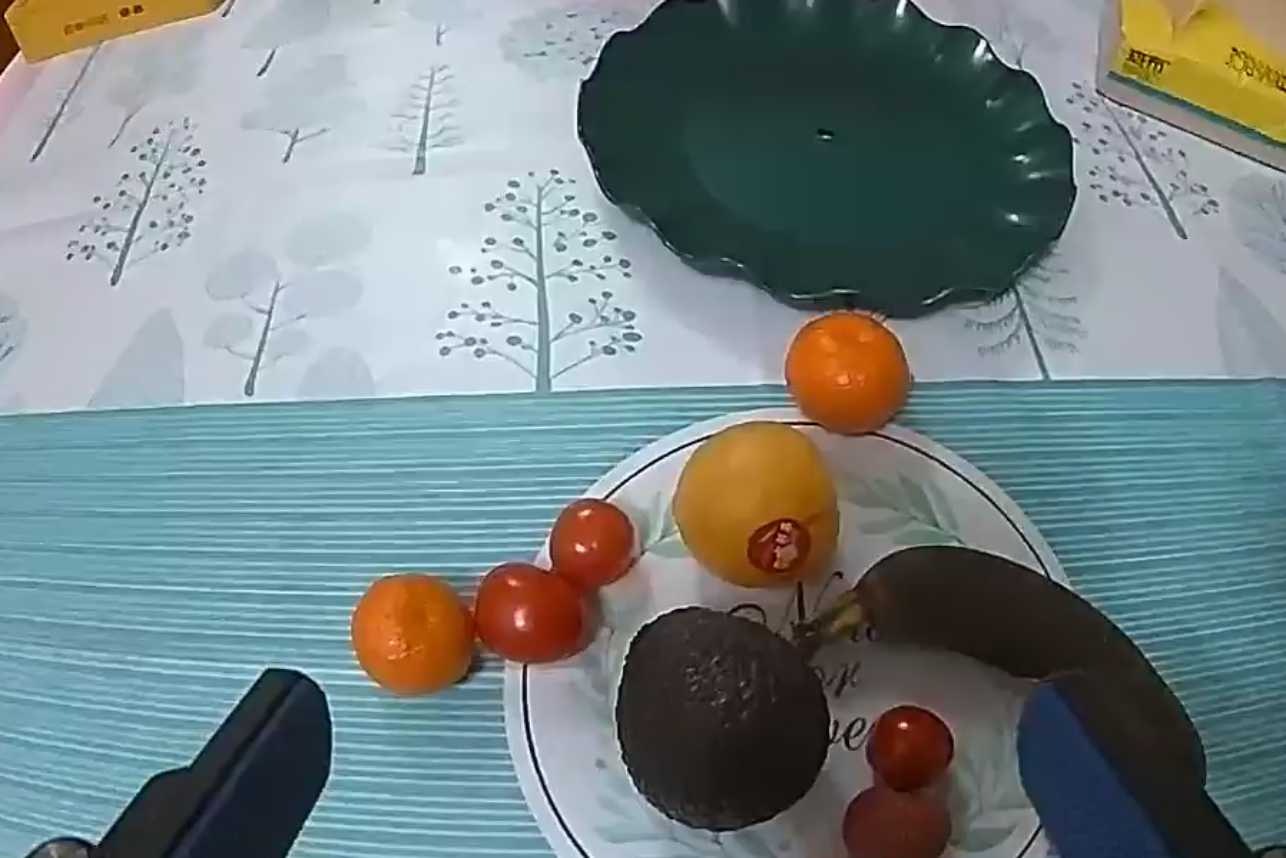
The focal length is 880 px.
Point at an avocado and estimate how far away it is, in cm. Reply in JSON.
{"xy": [721, 711], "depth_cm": 22.7}
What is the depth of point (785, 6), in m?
0.455
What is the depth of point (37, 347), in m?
0.360
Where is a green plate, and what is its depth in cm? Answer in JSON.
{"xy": [815, 142], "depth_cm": 41.2}
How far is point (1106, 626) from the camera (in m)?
0.265
